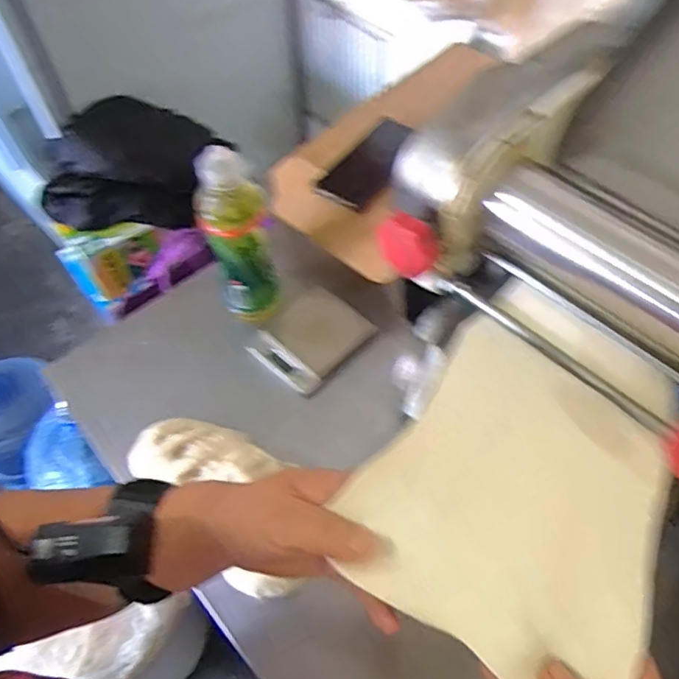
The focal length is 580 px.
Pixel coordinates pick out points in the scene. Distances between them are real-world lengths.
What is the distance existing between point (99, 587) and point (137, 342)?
0.412 meters

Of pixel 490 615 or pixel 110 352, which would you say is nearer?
pixel 490 615

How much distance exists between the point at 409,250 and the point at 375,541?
0.570 feet

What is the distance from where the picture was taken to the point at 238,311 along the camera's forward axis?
719mm

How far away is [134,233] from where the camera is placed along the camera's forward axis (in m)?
0.987

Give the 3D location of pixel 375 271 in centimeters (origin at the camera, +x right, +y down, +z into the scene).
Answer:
(4.2, -8.0, 67.2)

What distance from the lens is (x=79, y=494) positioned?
0.385 m

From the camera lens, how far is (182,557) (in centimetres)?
34.9

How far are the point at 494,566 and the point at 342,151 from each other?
0.604 meters

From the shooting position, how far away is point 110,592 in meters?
0.350

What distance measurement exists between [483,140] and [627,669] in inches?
11.66

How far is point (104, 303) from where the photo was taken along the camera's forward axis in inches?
40.44

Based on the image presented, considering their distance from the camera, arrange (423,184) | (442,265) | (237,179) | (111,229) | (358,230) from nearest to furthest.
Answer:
(423,184)
(442,265)
(237,179)
(358,230)
(111,229)

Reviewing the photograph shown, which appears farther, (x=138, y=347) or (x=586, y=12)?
(x=138, y=347)

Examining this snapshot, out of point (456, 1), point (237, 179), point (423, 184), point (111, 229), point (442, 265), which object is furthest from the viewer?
point (111, 229)

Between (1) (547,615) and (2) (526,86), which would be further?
(2) (526,86)

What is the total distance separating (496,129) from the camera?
1.182 feet

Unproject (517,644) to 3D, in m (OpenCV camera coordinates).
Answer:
(0.090, 0.155, 0.291)

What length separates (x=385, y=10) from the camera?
1.149 meters

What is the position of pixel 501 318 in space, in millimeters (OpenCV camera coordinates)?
(118, -15, 418)

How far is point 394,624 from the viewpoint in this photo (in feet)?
1.027

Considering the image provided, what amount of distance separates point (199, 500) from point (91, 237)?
746 mm

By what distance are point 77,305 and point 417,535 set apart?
1676mm
